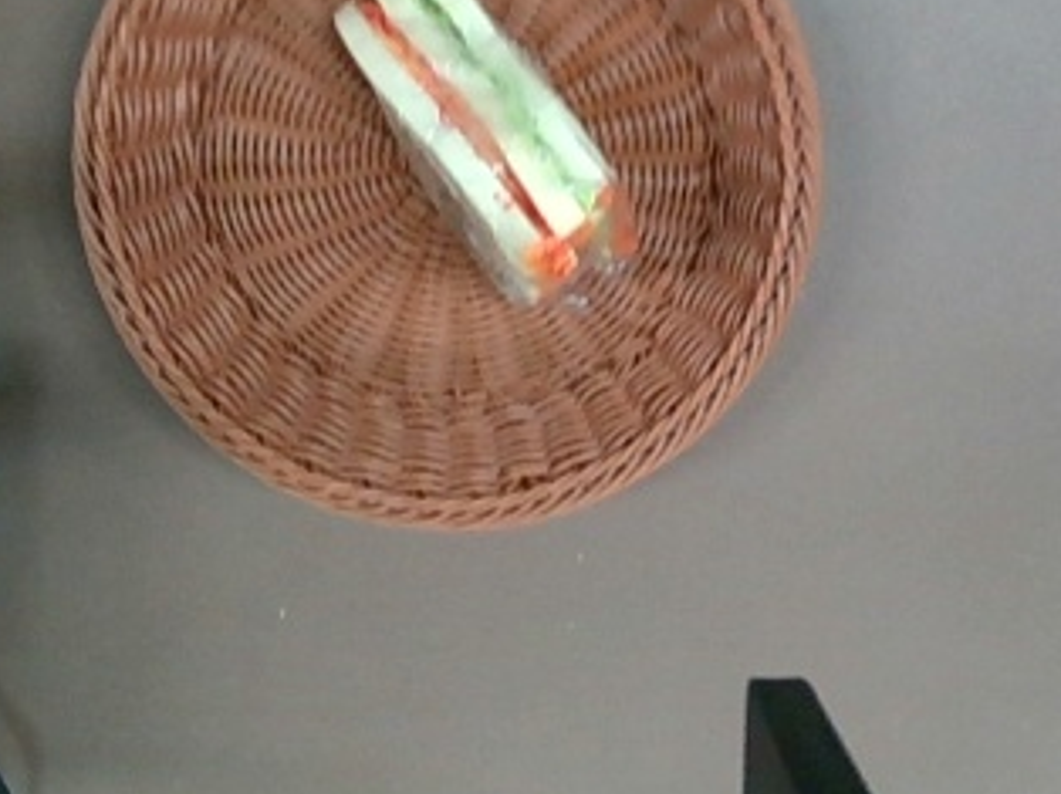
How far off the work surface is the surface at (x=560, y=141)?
11.3 centimetres
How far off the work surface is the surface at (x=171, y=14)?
3.8 centimetres
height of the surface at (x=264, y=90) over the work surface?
1.5 centimetres
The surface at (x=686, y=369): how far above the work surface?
4.2 centimetres
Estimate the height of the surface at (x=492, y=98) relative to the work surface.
9.3 centimetres
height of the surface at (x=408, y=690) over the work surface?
0.0 centimetres
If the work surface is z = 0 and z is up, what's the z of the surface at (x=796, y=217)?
5.6 centimetres
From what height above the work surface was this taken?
56.5 centimetres
